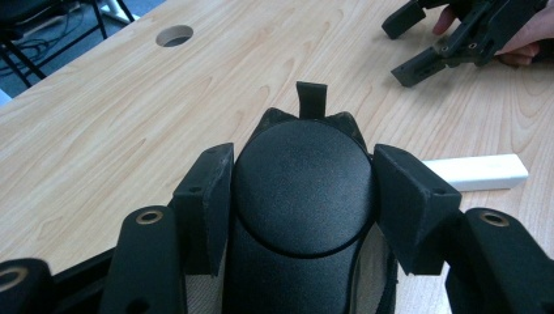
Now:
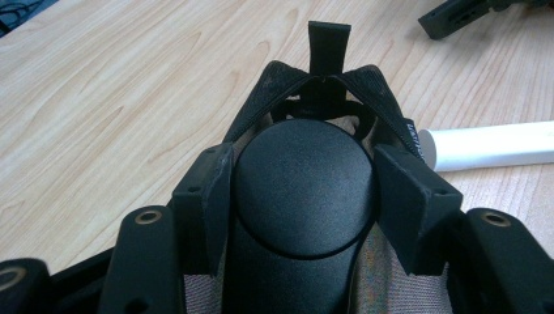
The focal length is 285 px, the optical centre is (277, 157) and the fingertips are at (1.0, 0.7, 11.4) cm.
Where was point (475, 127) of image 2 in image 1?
[437, 159]
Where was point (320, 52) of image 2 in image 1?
[306, 104]
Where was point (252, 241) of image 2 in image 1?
[252, 240]
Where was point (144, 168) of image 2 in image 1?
[163, 190]
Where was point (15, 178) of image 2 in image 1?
[54, 197]
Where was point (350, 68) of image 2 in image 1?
[333, 112]
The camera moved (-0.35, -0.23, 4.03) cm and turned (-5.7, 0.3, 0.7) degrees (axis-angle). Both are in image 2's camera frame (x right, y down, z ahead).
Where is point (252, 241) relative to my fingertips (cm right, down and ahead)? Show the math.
In image 1: (252, 240)
Lens distortion: small
With the camera's turn undone = (252, 240) rotated by (5.7, -0.3, -0.7) degrees = (252, 210)
Shift in y = 210 - 241 = -31 px
Pixels from centre = 210 - 157 = 53 px
Depth = (focal length * move down - pixels from centre * move ahead) / shift = (285 * (-0.23) - 53 * 4.03) / (-31) = (-65.55 - 213.59) / (-31) = -279.14 / (-31) = 9.0 cm
Right of the camera = (x - centre x) * depth / focal length = (252 - 277) * 9.0 / 285 = -0.8 cm
Down from the camera = (y - centre y) * depth / focal length = (241 - 157) * 9.0 / 285 = 2.7 cm
From the fingertips = (right, down, depth) - fingertips = (-0.8, 2.7, 9.0) - (1.0, 0.7, 11.4) = (-1.8, 2.0, -2.4) cm
Between the fingers? maybe
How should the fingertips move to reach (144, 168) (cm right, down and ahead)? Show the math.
In image 1: (163, 190)
Lens distortion: small
With the camera's turn undone = (163, 190) rotated by (5.7, -0.3, -0.7) degrees = (162, 163)
Shift in x = 162 - 144 = 18 px
Pixels from centre = 162 - 277 = -115 px
Depth = (focal length * move right - pixels from centre * move ahead) / shift = (285 * (-0.35) - (-115) * 4.03) / 18 = (-99.75 - (-463.45)) / 18 = 363.7 / 18 = 20.2 cm
Right of the camera = (x - centre x) * depth / focal length = (144 - 277) * 20.2 / 285 = -9.4 cm
Down from the camera = (y - centre y) * depth / focal length = (168 - 157) * 20.2 / 285 = 0.8 cm
From the fingertips = (right, down, depth) - fingertips = (-9.4, 0.8, 20.2) - (1.0, 0.7, 11.4) = (-10.4, 0.1, 8.8) cm
Between the fingers? no
